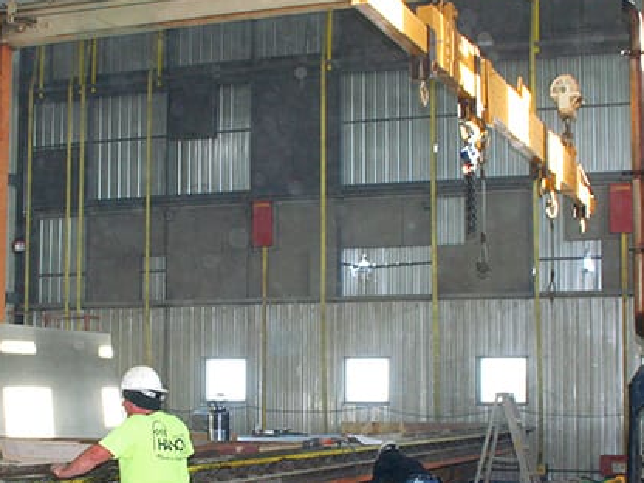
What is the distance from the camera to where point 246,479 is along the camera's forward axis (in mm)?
8479

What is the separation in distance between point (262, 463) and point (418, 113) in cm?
1265

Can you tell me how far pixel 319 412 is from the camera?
66.2 feet

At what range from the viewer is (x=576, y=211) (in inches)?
650

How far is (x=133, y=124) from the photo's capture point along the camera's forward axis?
72.8ft

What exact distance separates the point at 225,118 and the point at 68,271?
14.3 ft

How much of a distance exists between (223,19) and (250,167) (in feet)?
23.5

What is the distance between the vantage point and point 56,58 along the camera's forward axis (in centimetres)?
2297

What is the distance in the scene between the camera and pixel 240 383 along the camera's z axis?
20.8m

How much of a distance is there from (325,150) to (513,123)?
9.06 m

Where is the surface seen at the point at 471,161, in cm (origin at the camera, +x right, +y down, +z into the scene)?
(142, -76, 1102)

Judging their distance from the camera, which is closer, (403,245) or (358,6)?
(358,6)

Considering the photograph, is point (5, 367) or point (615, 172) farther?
point (615, 172)

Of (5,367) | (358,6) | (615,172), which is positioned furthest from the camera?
(615,172)

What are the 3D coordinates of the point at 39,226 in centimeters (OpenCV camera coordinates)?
(-569, -30, 2262)

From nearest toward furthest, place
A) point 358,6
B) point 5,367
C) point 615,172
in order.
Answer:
1. point 358,6
2. point 5,367
3. point 615,172

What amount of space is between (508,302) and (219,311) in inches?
208

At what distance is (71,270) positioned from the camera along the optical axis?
22.2m

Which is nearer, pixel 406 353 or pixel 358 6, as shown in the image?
pixel 358 6

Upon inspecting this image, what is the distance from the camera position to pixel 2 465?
6.90 metres

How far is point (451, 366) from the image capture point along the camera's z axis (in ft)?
64.8

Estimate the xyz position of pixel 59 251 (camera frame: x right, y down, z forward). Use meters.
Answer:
(-5.22, 0.20, 22.34)

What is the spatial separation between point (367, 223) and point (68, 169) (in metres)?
6.22
